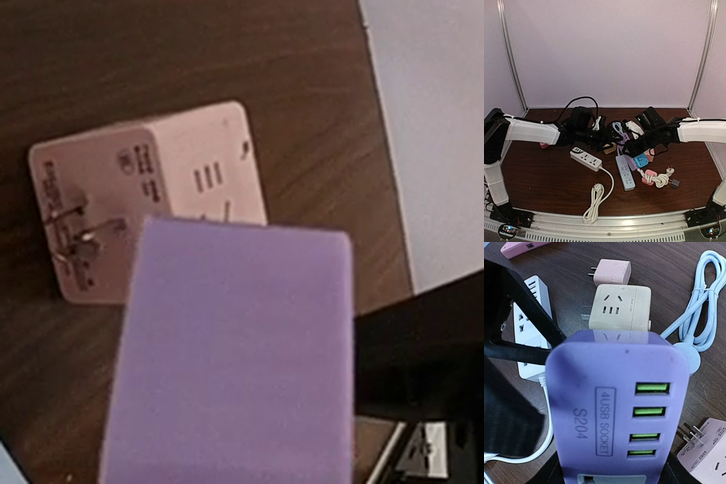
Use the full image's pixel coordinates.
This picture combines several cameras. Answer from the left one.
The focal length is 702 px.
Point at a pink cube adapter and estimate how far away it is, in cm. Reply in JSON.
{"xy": [146, 195], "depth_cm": 22.3}
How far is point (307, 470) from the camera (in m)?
0.08
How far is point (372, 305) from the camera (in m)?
0.53
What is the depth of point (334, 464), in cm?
8.4
